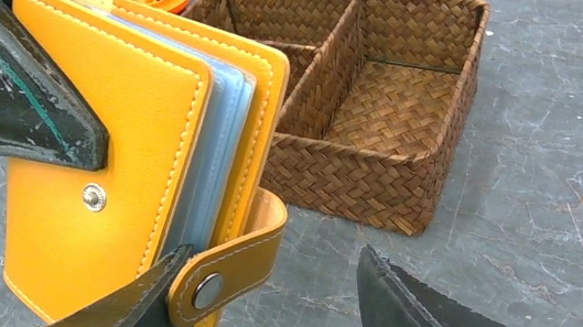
Taken left-right from the claw, the card holder near [78, 250] is located 6.2 centimeters to the left.
The gap from the gripper tips to the brown woven tray near [379, 46] is around 35.8 centimeters.
